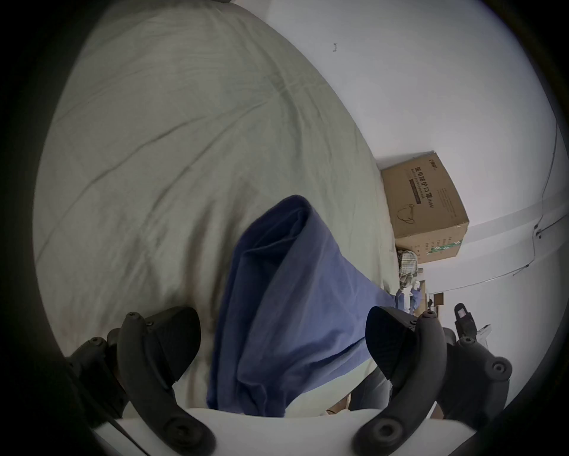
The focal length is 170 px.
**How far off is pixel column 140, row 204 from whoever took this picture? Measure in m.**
Depth: 0.069 meters.

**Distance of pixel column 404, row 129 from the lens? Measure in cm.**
I'd estimate 78.4 centimeters.

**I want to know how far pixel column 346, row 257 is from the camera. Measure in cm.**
It's roughly 25.1 centimeters from the lens.

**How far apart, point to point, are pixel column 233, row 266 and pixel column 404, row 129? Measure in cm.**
approx 124.6 centimeters

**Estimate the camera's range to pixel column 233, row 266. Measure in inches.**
That's 4.1 inches.

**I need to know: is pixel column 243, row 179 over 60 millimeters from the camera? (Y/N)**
Y

